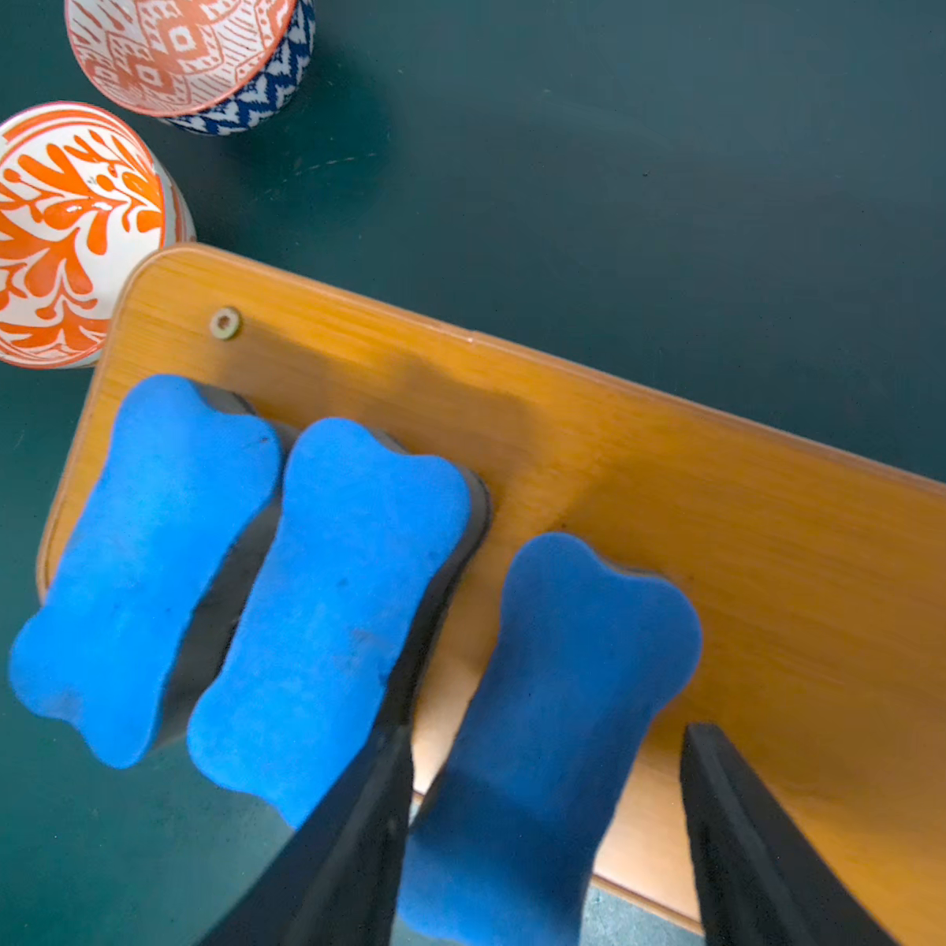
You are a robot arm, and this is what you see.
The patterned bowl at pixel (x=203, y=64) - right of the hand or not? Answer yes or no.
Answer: No
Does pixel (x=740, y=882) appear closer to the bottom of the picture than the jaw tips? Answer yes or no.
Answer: Yes
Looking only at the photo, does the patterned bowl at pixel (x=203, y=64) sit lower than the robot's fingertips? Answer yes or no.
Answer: No
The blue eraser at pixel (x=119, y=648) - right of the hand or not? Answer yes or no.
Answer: No
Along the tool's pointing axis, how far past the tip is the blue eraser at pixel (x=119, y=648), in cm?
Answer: 1.5 centimetres
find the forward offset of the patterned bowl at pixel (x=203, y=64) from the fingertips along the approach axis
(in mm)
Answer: 280 millimetres
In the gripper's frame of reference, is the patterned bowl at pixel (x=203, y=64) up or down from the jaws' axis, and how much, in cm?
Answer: Up: 14.0 centimetres
